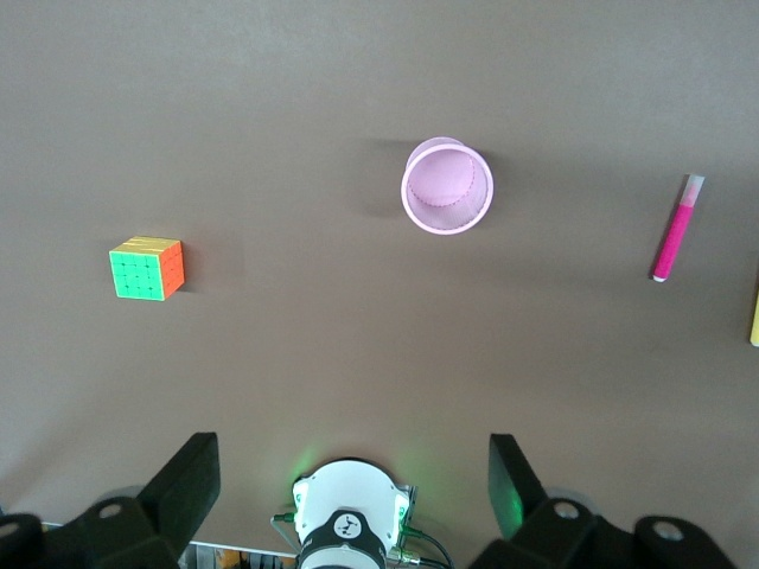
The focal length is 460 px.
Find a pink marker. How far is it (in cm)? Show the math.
Location: (676, 229)
Edge pixels: (657, 282), (697, 175)
Apparent size = sqrt((697 - 657)^2 + (282 - 175)^2) = 114 px
True size ≈ 13.2 cm
Distance from the camera = focal length * true size / apparent size = 460 * 13.2 / 114 = 53.3 cm
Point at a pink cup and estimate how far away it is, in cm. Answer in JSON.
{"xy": [447, 189], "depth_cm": 54.1}
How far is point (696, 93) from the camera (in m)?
0.494
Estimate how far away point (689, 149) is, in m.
0.518
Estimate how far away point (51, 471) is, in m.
0.758
